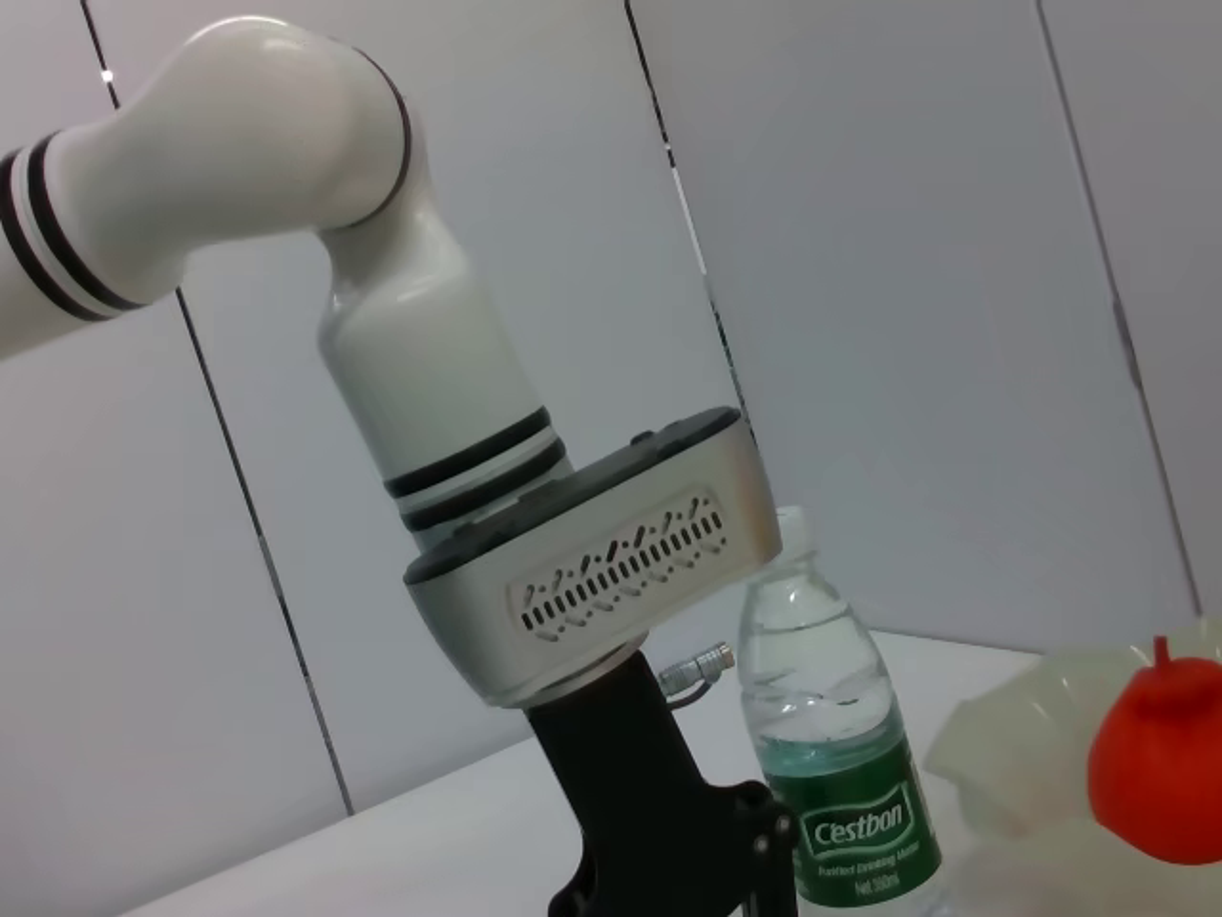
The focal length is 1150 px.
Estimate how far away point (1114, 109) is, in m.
0.586
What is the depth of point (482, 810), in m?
0.766
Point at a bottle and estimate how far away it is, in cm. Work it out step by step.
Position in the image: (833, 784)
Edge pixels: (749, 730), (892, 687)
Size in pixels = sqrt((892 - 749)^2 + (730 - 687)^2) = 149 px
Real size: about 5.8 cm
Depth = focal length * real size / size in pixels = 1150 * 5.8 / 149 = 44.8 cm
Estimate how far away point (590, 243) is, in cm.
93.0
